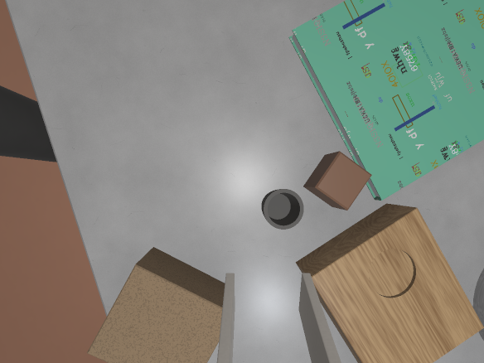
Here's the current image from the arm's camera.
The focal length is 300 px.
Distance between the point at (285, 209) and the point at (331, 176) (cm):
5.1
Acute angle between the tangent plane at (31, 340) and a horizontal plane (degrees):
0
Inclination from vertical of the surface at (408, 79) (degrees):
90
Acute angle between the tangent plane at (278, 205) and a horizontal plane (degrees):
0
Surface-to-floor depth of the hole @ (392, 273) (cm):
0.3
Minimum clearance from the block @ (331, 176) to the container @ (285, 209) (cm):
1.2
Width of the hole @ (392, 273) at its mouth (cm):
3.8
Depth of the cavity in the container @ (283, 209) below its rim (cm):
2.5
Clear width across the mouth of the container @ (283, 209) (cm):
2.6
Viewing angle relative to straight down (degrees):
4
